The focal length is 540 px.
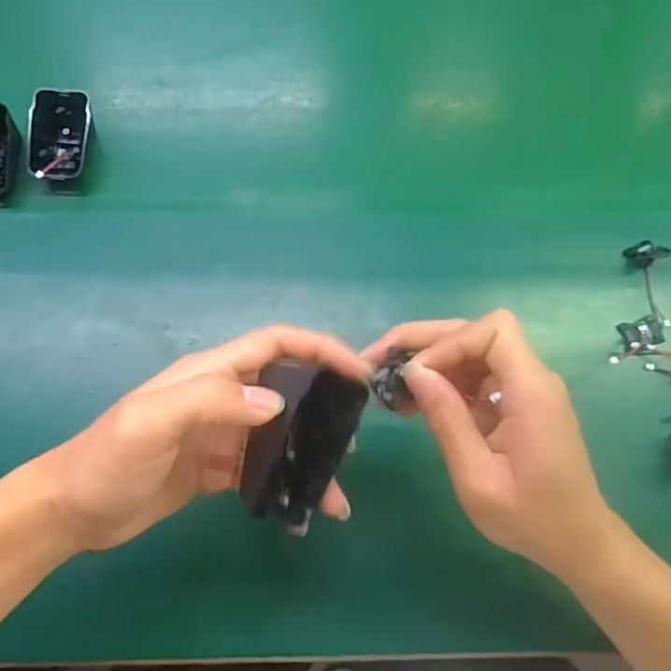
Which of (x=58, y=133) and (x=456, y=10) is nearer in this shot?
(x=58, y=133)

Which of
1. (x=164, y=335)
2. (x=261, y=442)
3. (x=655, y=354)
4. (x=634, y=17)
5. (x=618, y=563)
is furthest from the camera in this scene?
(x=634, y=17)

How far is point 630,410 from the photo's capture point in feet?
1.41

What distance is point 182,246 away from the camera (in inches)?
15.93

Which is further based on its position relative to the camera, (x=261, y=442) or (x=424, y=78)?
(x=424, y=78)

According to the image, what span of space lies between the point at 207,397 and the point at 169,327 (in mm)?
191

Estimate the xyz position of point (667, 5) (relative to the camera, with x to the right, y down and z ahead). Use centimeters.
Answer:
(43.3, -44.0, 73.1)

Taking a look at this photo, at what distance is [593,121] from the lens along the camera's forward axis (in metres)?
0.85

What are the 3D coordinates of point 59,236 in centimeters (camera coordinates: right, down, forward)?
(-21.3, -7.7, 38.9)

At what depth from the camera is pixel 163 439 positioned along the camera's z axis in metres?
0.19

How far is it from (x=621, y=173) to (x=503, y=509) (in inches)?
31.07

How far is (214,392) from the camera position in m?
0.20

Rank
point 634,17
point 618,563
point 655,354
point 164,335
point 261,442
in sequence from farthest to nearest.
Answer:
1. point 634,17
2. point 655,354
3. point 164,335
4. point 618,563
5. point 261,442

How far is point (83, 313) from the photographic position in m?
0.37

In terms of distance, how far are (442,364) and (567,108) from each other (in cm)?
75.0

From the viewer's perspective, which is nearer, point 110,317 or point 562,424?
point 562,424

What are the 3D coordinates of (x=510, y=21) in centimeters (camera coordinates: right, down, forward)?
(24.5, -45.1, 77.0)

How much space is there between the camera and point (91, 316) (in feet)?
1.22

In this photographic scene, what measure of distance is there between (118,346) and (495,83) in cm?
71.9

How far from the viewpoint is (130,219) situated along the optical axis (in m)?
0.41

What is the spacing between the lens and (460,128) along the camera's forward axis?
863 millimetres

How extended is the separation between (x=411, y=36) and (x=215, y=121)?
1.564ft

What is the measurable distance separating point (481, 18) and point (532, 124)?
179 millimetres
